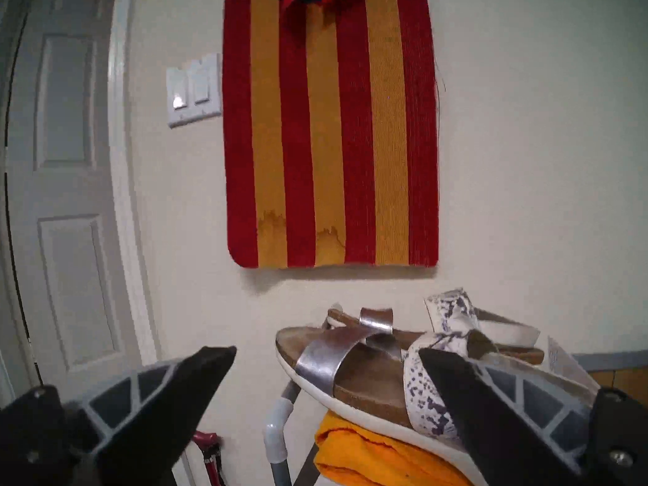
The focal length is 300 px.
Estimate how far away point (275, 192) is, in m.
0.483
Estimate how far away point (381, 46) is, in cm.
41.3
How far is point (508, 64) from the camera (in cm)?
38.5
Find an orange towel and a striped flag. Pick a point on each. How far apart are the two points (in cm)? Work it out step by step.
Orange towel: pixel (367, 461), depth ≈ 18.2 cm
Striped flag: pixel (331, 109), depth ≈ 44.6 cm
Gap in the image plane ≈ 37.0 cm
Depth gap = 44.6 - 18.2 = 26.4 cm
Distance = √(gap in the image plane² + depth gap²) = √(37.0² + 26.4²) = 45.5 cm
